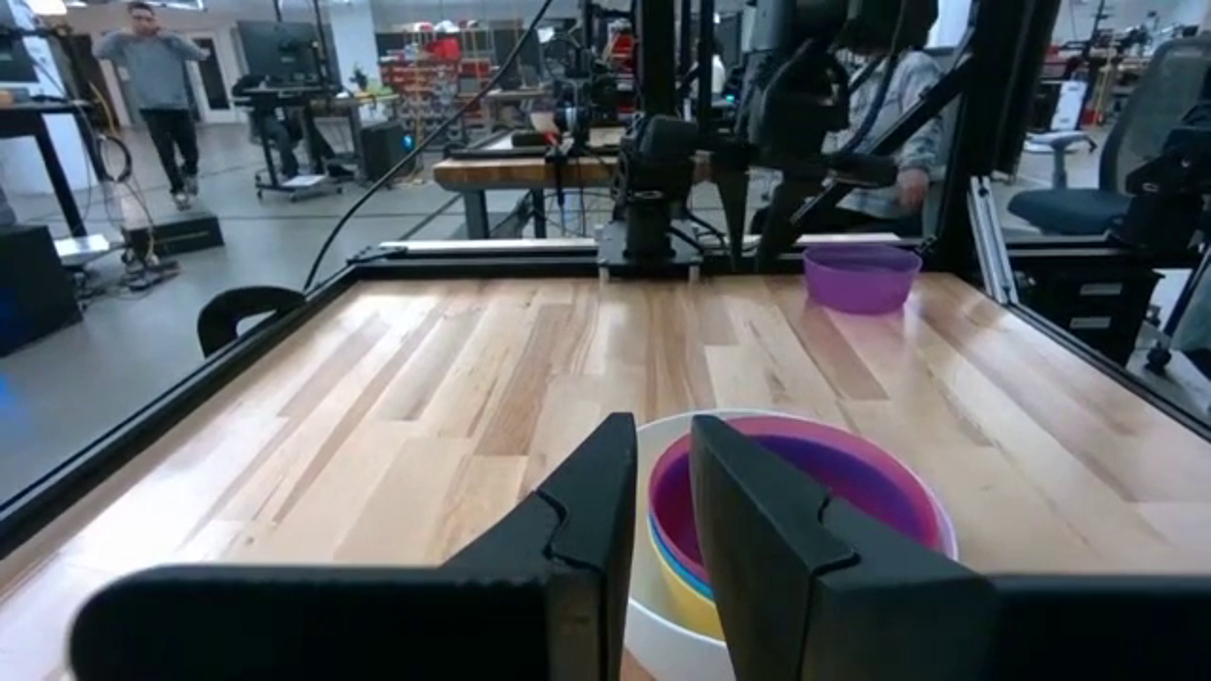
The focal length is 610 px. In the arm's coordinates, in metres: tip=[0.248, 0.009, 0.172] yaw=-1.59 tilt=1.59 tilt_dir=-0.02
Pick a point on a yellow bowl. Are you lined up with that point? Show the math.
Yellow bowl: pixel (695, 608)
Spot straight below the gripper: below the image
Error right in the image ≈ 0.019 m
Error up in the image ≈ 0.093 m
Image right, in the arm's axes = (cos(yaw), sin(yaw)) = (cos(-1.59), sin(-1.59)) = (-0.019, -1.000)
Image up, in the arm's axes = (-sin(yaw), cos(yaw)) = (1.000, -0.019)
Move = error right × image right + error up × image up = 0.019 × (-0.019, -1.000) + 0.093 × (1.000, -0.019) = (0.093, -0.021) m
New position = tip + move = (0.248, 0.009) + (0.093, -0.021) = (0.341, -0.012) m
Distance to move = √(0.093² + (-0.021)²) = 0.095 m
Lined up (within 0.02 m)? 0.095 ≥ 0.02, so no
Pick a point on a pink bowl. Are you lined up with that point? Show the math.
Pink bowl: pixel (852, 466)
Spot straight below the gripper: below the image
Error right in the image ≈ 0.110 m
Error up in the image ≈ 0.176 m
Image right, in the arm's axes = (cos(yaw), sin(yaw)) = (cos(-1.59), sin(-1.59)) = (-0.019, -1.000)
Image up, in the arm's axes = (-sin(yaw), cos(yaw)) = (1.000, -0.019)
Move = error right × image right + error up × image up = 0.110 × (-0.019, -1.000) + 0.176 × (1.000, -0.019) = (0.174, -0.113) m
New position = tip + move = (0.248, 0.009) + (0.174, -0.113) = (0.422, -0.104) m
Distance to move = √(0.174² + (-0.113)²) = 0.207 m
Lined up (within 0.02 m)? 0.207 ≥ 0.02, so no
